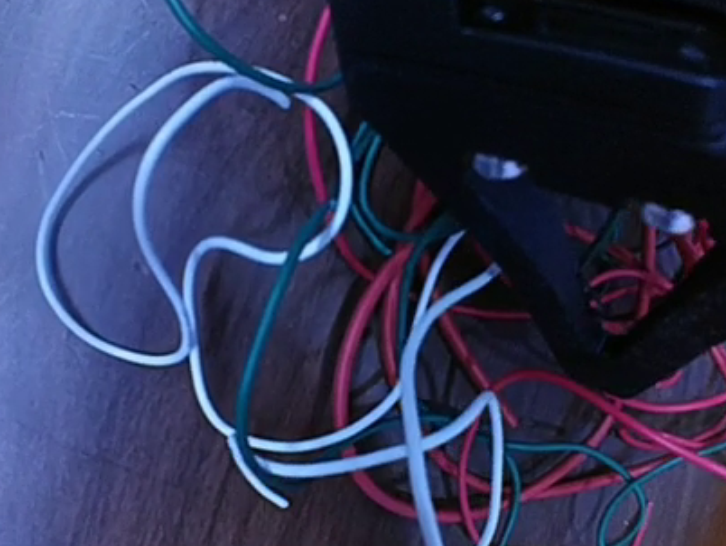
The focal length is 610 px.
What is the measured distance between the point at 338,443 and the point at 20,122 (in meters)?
0.099

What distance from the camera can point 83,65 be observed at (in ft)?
0.398

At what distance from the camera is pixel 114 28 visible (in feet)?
0.405

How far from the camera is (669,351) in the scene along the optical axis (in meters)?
0.086

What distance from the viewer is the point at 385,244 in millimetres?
135

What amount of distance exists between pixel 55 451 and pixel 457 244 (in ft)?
0.331

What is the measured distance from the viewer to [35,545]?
0.373 ft

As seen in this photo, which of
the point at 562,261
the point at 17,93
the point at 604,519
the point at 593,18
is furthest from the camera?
the point at 604,519

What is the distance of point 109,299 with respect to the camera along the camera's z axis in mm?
122

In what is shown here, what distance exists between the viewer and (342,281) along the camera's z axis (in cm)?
13.5

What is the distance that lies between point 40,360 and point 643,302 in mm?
142

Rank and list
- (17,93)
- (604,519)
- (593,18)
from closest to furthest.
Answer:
(593,18), (17,93), (604,519)

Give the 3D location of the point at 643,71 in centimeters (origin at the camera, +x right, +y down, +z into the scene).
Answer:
(2.4, -1.8, 4.8)

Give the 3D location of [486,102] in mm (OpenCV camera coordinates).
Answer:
(13, -18, 63)

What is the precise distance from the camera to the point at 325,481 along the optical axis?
132 millimetres

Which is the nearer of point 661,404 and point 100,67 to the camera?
point 100,67

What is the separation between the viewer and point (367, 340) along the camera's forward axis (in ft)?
0.442

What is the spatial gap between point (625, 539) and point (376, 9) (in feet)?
0.508

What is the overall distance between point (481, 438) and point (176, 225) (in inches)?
3.34

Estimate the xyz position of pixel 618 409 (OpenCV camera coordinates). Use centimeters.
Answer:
(6.5, 3.5, 14.5)

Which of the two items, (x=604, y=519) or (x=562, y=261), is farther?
(x=604, y=519)

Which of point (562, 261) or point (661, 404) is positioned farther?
point (661, 404)
